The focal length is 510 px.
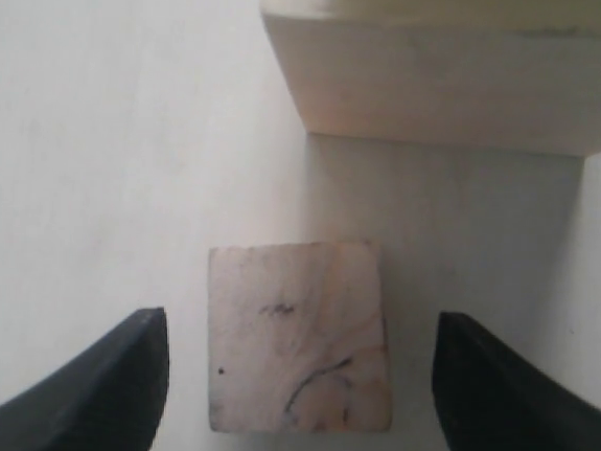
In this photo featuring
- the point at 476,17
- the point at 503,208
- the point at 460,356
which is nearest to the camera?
the point at 476,17

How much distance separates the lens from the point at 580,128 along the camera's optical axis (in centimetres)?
11.5

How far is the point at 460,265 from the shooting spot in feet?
0.481

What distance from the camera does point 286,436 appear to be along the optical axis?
0.149m

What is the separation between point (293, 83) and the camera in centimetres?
10.4

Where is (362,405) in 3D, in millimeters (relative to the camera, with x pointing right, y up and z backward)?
(13, -38, -109)

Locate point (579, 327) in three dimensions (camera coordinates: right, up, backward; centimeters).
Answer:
(7.6, -2.8, -14.3)

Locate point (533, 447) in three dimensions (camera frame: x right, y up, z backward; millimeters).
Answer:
(34, -32, -76)

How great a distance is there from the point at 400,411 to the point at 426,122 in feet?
0.262

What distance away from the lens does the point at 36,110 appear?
0.531 feet

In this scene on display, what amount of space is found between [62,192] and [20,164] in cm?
1.6

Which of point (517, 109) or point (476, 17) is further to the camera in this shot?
point (517, 109)

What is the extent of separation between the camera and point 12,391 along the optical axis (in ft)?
0.516

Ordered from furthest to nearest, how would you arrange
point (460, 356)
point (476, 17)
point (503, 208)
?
point (503, 208), point (460, 356), point (476, 17)

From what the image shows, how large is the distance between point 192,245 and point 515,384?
0.098 meters

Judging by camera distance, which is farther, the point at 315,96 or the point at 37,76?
the point at 37,76

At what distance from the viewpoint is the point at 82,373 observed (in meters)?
0.087

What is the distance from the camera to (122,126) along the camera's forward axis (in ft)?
0.521

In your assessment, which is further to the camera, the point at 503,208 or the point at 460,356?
the point at 503,208

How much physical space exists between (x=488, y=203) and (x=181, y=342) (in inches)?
3.84

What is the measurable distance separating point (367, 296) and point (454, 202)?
5.2 cm

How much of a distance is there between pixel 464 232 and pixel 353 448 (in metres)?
0.068

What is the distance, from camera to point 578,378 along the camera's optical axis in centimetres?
14.2
